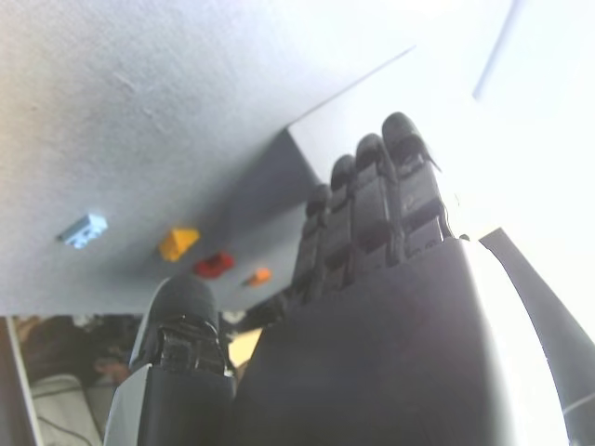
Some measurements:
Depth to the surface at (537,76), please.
About 336 millimetres from the camera.
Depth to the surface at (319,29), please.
About 205 millimetres from the camera.
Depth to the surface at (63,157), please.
About 192 millimetres from the camera.
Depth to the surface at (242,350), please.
About 250 millimetres from the camera.
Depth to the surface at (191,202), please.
About 305 millimetres from the camera.
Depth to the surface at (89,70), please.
About 156 millimetres from the camera.
